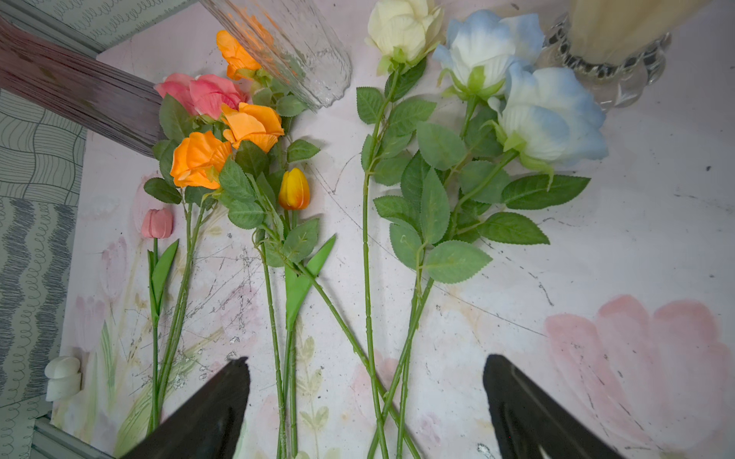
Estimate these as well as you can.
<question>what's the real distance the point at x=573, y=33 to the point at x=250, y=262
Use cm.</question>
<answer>about 37.9 cm</answer>
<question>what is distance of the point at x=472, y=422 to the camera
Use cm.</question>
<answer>about 22.5 cm</answer>
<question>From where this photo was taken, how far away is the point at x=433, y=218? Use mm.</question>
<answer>about 231 mm</answer>
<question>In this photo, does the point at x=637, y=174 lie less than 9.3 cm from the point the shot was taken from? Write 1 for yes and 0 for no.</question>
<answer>0</answer>
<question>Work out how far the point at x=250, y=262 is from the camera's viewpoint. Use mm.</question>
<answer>about 341 mm</answer>
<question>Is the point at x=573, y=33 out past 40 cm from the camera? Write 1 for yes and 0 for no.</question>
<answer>0</answer>
